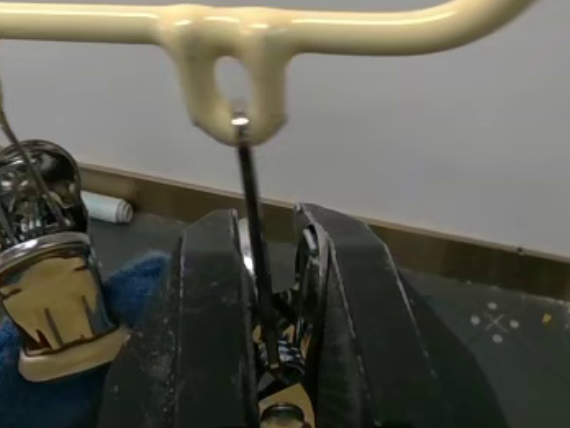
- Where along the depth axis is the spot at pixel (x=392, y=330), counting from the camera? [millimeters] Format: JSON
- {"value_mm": 72}
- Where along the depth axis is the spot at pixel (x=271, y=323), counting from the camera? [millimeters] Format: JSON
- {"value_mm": 90}
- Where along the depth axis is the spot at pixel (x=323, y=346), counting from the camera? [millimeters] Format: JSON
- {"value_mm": 81}
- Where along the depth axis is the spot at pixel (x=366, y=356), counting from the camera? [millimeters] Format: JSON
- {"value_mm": 68}
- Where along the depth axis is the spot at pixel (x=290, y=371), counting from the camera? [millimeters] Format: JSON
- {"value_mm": 88}
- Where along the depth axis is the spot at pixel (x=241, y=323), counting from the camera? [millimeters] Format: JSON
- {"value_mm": 71}
